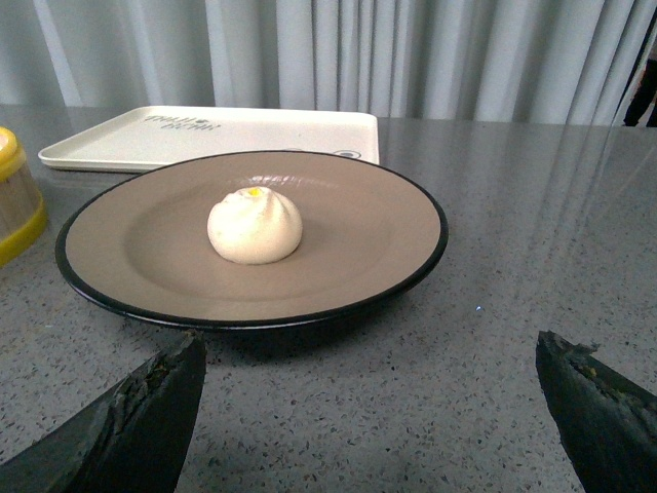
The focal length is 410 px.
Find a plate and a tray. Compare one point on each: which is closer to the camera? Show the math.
Plate: pixel (136, 252), depth ≈ 24.1 cm
Tray: pixel (151, 138), depth ≈ 55.8 cm
Compare the depths: 24.1 < 55.8
Closer: plate
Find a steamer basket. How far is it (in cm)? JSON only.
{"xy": [24, 218], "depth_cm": 29.9}
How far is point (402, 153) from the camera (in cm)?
52.3
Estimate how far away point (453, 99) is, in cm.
66.8
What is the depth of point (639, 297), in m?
0.263
